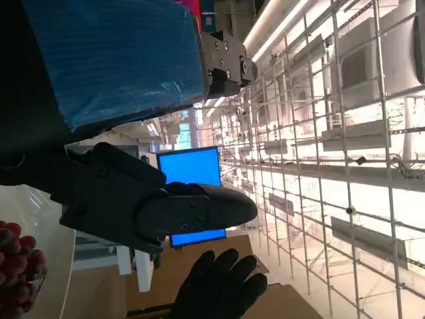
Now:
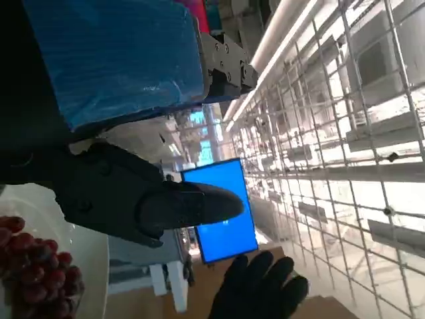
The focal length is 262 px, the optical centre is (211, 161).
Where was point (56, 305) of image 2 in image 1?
[14, 290]
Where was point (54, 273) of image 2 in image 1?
[15, 258]
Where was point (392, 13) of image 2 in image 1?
[379, 21]
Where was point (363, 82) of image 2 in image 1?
[344, 85]
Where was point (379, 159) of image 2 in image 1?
[349, 160]
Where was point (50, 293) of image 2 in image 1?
[9, 278]
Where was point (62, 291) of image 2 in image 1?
[22, 276]
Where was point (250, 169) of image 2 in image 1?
[226, 157]
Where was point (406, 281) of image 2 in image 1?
[357, 275]
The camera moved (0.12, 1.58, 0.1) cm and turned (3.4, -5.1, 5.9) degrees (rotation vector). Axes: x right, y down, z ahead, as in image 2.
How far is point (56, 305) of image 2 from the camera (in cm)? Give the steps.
In image 1: (14, 290)
Lens distortion: small
Corrected for the turn = (14, 290) rotated by (-3.4, 5.1, -5.9) degrees = (57, 320)
Parallax in y = 320 - 305 = 15 px
Pixels from centre = 320 - 161 = 159 px
Depth = (focal length * move down - pixels from centre * move ahead) / parallax = (262 * 1.58 - 159 * 0.1) / 15 = (413.96 - 15.9) / 15 = 398.06 / 15 = 26.5 cm
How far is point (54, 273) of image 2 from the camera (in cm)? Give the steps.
In image 1: (15, 258)
Lens distortion: small
Corrected for the turn = (15, 258) rotated by (-3.4, 5.1, -5.9) degrees = (56, 288)
Parallax in y = 288 - 273 = 15 px
Pixels from centre = 288 - 161 = 127 px
Depth = (focal length * move down - pixels from centre * move ahead) / parallax = (262 * 1.58 - 127 * 0.1) / 15 = (413.96 - 12.7) / 15 = 401.26 / 15 = 26.8 cm
